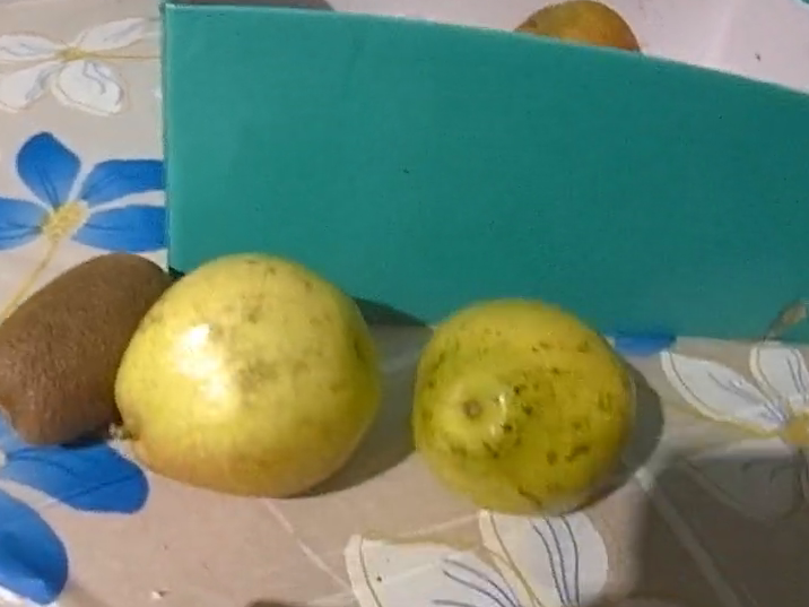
Operator: After rotating the photo 90 degrees counterclockwise, is the kiwi lower or higher than the large yellow fruit @ (246, 375)?
Robot: Lower.
Operator: Which side of the kiwi, right or left as the camera sees it, would you poke so that it slides closer to the large yellow fruit @ (246, 375)?
Robot: Left.
Operator: Suppose someone pokes the teal cardboard box @ (742, 176) so it slides left in the picture; does it go away from the centre or toward the centre of the frame?
Robot: Toward the centre.
Operator: If the camera were level and pointing due north, would the teal cardboard box @ (742, 176) be toward the west or east?
Robot: East.
